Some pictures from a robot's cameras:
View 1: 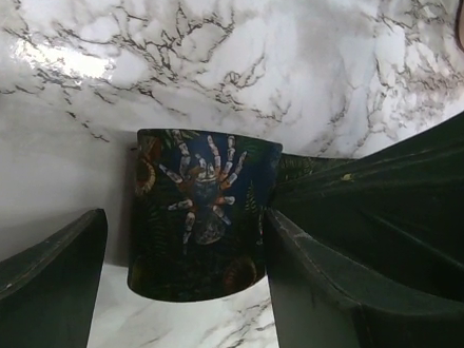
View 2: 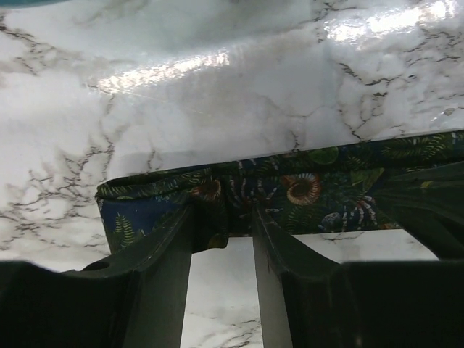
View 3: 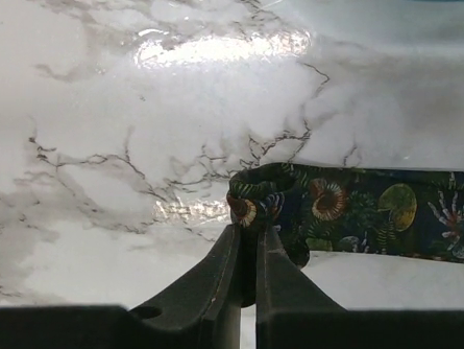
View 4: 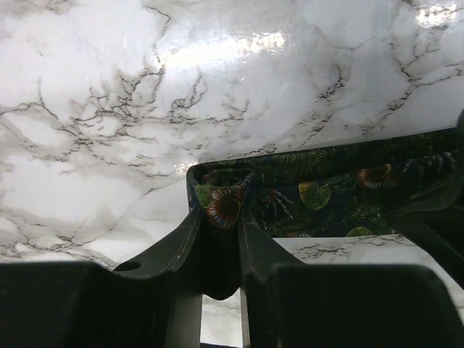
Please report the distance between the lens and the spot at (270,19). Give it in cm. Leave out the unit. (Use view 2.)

13.5

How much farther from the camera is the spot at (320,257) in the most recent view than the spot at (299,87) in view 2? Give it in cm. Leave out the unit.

4.7

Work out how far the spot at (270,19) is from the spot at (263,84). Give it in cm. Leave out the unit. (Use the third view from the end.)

3.0

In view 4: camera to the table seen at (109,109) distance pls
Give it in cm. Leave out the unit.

18.6

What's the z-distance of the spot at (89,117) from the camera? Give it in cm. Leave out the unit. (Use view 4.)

19.2

